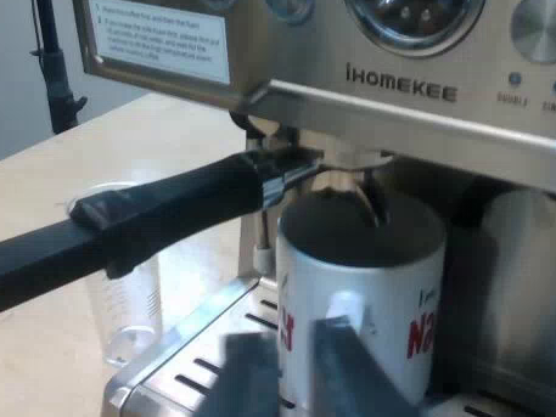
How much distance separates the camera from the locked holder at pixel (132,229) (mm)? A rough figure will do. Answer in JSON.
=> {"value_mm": 273}
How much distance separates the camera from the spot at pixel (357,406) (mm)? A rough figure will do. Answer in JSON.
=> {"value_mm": 89}
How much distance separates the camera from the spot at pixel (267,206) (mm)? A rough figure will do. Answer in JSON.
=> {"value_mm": 312}
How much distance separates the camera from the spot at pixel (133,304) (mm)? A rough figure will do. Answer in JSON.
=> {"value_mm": 470}
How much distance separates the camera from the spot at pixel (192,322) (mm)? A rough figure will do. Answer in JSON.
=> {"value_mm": 445}
